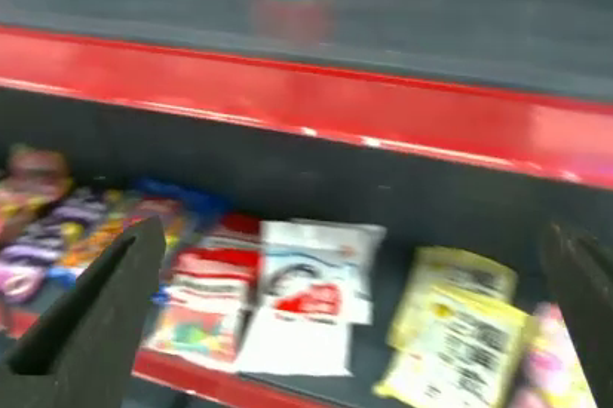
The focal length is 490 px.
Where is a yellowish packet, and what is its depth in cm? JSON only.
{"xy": [450, 374], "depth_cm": 58.3}
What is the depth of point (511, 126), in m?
0.256
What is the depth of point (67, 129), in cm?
84.5
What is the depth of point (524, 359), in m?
0.608
